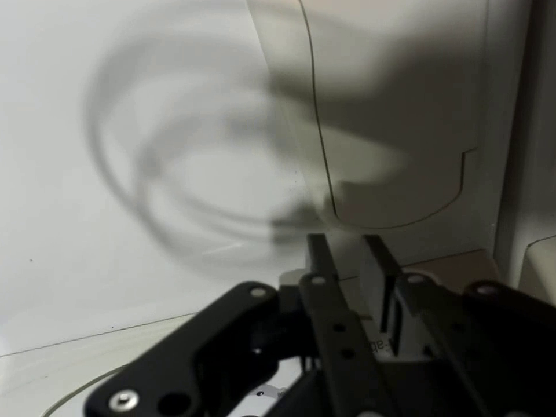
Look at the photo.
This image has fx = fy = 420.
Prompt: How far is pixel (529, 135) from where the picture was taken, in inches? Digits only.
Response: 11.8

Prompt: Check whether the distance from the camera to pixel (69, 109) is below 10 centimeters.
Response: nope

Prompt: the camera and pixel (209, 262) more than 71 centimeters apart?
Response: nope

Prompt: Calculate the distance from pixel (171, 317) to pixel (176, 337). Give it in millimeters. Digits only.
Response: 297

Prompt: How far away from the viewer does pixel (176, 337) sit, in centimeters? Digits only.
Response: 10.0

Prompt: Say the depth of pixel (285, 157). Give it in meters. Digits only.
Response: 0.283

